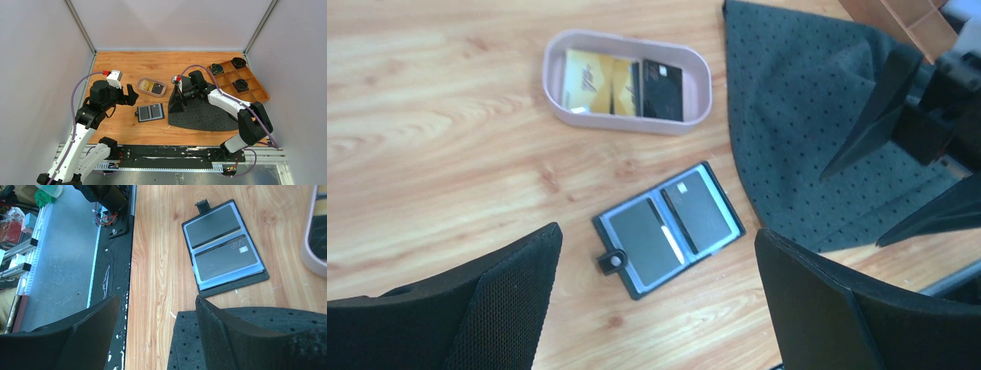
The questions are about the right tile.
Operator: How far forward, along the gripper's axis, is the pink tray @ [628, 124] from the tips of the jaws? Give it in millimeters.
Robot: 217 mm or so.
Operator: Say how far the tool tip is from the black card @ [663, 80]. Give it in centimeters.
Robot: I'd put it at 30.7 cm.
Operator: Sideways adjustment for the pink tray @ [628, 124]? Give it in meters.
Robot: For the pink tray @ [628, 124]: 0.039 m to the left.
